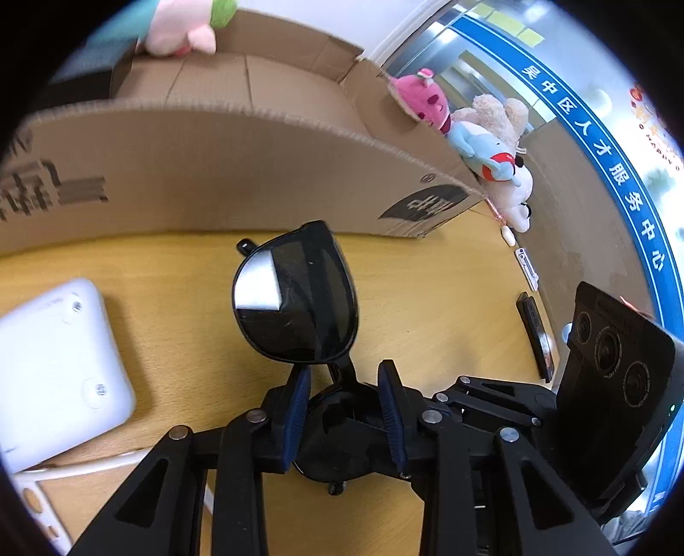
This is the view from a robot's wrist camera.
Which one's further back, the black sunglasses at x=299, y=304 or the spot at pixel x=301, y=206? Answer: The spot at pixel x=301, y=206
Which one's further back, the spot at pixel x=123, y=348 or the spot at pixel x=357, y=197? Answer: The spot at pixel x=357, y=197
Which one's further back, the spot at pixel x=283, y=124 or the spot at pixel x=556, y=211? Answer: The spot at pixel x=556, y=211
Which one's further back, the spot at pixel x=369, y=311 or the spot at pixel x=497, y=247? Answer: The spot at pixel x=497, y=247
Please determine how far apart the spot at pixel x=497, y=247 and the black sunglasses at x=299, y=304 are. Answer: About 0.45 metres
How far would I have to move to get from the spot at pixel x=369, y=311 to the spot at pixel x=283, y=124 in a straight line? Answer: About 0.13 metres
